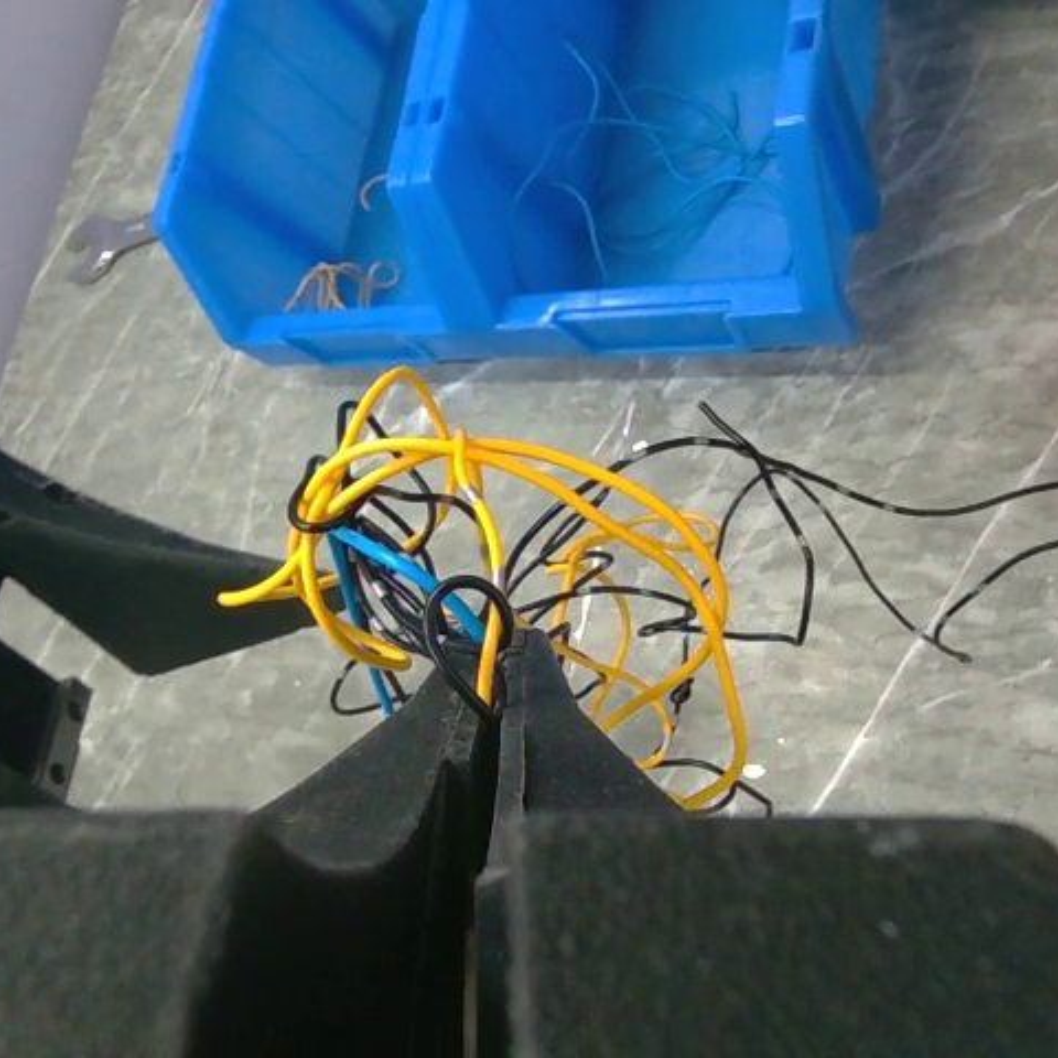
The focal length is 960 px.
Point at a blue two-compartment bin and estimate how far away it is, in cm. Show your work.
Pixel: (622, 203)
Endpoints: (166, 182), (876, 182)
Size in the image = 876 - 166 = 710 px
Physical size: about 31.2 cm
Depth = focal length * physical size / size in the image = 960 * 31.2 / 710 = 42.2 cm
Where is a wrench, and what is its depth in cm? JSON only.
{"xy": [104, 236], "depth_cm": 65.9}
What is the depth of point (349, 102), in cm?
53.0
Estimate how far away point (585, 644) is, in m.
0.40
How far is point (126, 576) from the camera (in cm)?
25.2
